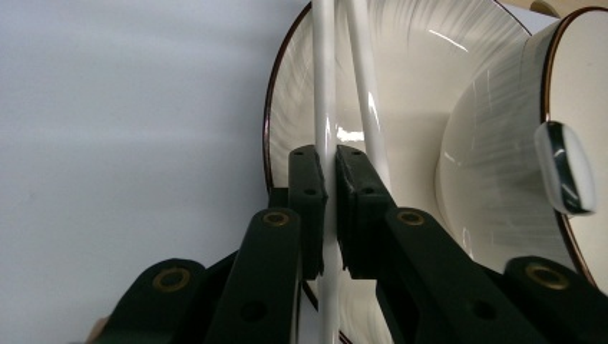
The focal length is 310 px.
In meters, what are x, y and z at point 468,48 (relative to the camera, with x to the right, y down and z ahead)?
(0.090, -0.068, 0.169)

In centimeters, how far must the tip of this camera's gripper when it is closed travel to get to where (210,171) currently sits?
4.7

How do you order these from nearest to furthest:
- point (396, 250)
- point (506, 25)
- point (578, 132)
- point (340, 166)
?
point (396, 250), point (340, 166), point (578, 132), point (506, 25)

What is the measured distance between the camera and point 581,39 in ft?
0.379

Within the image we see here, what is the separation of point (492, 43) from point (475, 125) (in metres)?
0.096

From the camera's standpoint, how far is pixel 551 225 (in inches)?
3.10

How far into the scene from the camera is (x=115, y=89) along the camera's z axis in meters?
0.113

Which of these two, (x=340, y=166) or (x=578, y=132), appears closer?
(x=340, y=166)

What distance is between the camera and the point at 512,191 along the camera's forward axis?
3.39 inches

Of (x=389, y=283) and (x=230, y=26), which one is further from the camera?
(x=230, y=26)

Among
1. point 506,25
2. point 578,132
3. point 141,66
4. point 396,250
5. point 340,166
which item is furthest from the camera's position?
point 506,25

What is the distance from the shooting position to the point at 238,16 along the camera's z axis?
138 millimetres

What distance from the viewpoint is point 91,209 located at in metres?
0.102

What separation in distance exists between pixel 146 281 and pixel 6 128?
83mm

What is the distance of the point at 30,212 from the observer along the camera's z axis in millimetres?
95

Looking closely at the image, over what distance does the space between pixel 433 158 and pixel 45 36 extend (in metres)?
0.167

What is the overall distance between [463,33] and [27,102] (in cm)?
19.4

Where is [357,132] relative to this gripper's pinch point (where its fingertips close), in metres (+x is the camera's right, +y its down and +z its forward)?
(0.015, -0.020, 0.030)

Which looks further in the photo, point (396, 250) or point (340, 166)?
point (340, 166)

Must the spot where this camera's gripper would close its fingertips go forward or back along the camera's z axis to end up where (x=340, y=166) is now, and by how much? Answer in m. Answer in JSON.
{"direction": "back", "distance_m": 0.020}

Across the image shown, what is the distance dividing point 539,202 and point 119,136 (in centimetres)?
13.2

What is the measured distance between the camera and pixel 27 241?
94 mm

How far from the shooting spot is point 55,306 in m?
0.093

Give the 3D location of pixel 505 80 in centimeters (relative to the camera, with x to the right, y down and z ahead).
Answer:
(6.4, -2.9, 9.8)

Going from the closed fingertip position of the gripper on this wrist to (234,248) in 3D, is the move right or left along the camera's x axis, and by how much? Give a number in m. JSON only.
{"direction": "left", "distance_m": 0.036}

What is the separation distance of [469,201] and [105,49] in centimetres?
14.0

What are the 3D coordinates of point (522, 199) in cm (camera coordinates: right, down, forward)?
(5.9, 0.8, 8.4)
